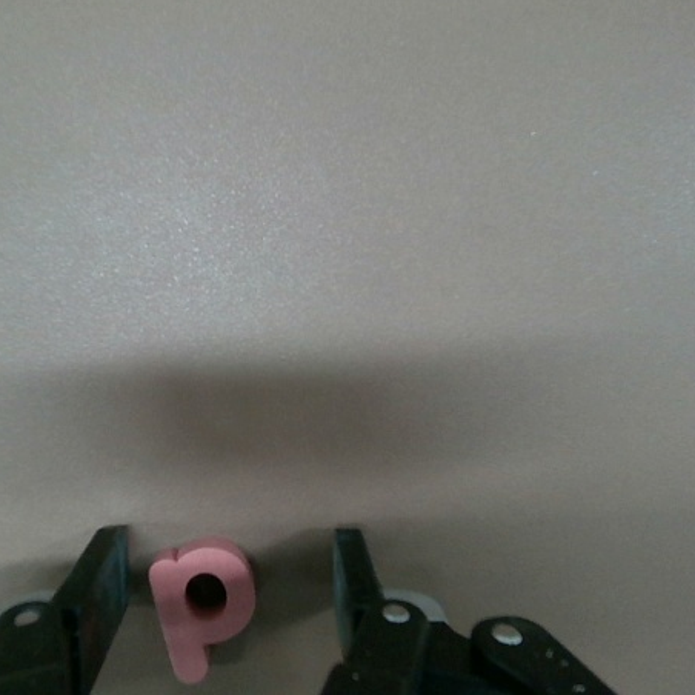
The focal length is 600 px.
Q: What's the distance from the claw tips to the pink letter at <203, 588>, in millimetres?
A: The pink letter at <203, 588> is 12 millimetres away.
